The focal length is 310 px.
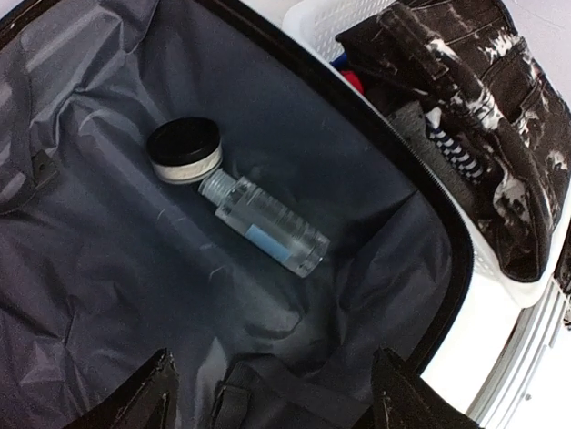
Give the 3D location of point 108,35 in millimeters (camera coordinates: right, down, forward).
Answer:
(-164, -166, 222)

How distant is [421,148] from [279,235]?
0.417 feet

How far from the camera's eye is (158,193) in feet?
0.766

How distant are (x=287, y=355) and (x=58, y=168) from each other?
10.20 inches

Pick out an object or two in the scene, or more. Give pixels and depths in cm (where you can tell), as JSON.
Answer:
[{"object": "clear bottle", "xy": [267, 227]}, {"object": "black-lidded jar", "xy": [184, 150], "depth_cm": 21.9}]

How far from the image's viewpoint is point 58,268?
0.700ft

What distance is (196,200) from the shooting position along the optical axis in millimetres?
246

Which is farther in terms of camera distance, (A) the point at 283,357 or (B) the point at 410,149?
(A) the point at 283,357

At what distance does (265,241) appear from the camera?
245 mm

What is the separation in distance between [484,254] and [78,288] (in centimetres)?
32.7

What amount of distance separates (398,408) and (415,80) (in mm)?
212

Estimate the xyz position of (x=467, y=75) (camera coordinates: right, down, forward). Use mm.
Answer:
(127, -95, 173)

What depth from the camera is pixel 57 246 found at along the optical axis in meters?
0.218

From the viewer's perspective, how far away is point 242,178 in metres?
0.251

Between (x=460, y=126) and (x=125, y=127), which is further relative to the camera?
(x=125, y=127)

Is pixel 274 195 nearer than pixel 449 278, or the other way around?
pixel 449 278

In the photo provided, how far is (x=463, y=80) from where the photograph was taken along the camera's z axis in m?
0.174

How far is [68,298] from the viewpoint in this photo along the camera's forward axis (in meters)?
0.208
